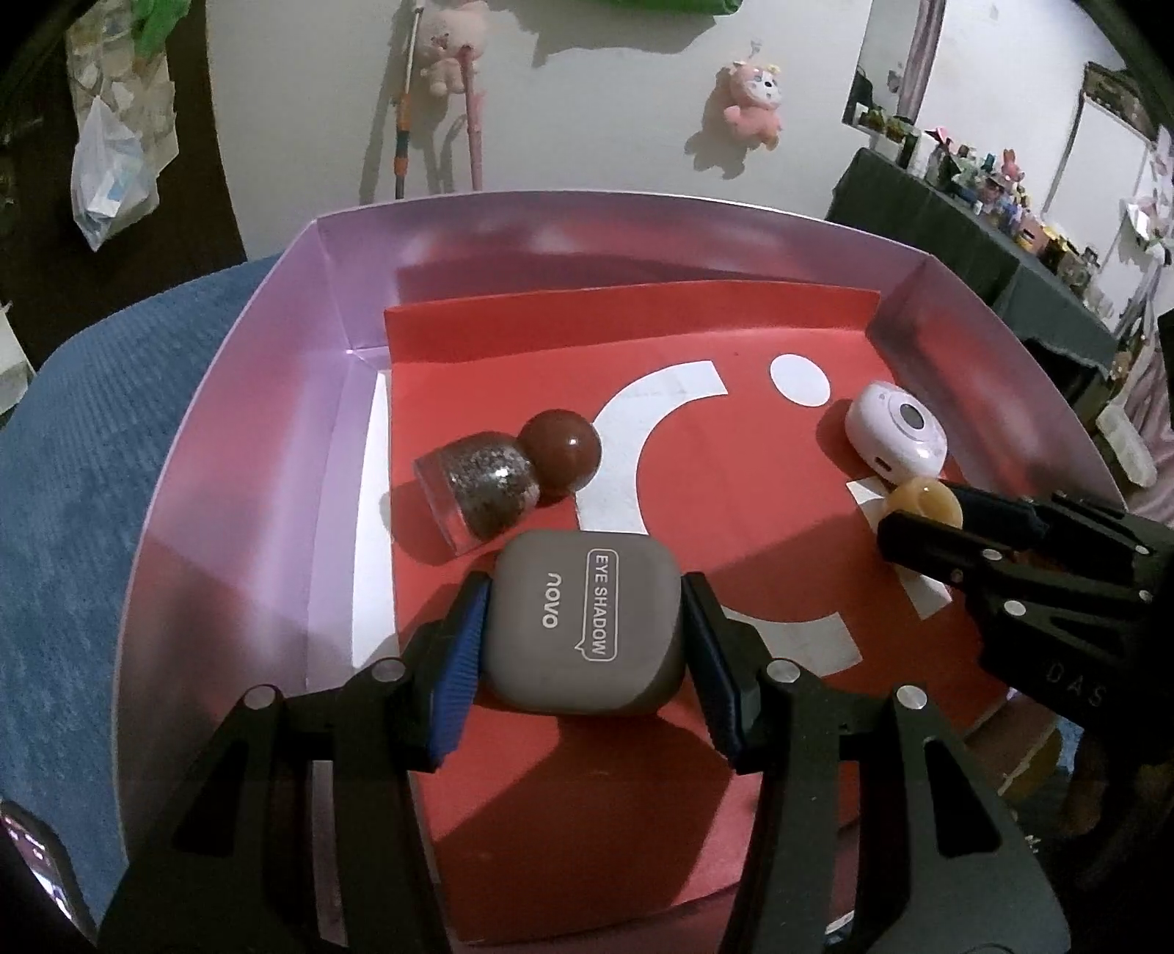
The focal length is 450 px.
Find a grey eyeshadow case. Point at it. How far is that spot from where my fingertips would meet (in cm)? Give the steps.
Where the fingertips would meet: at (581, 587), depth ≈ 13.1 cm
Grey eyeshadow case: at (585, 610), depth ≈ 10.2 cm
Ahead = object depth - fingertip depth = 10.2 - 13.1 = -2.9 cm
Right of the fingertips ≈ 0.1 cm
Down from the fingertips ≈ -0.2 cm
Straight-line distance = √(ahead² + right² + down²) = √((-2.9)² + 0.1² + (-0.2)²) = 2.9 cm
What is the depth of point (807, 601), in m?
0.13
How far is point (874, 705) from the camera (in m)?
0.07
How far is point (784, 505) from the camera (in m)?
0.15
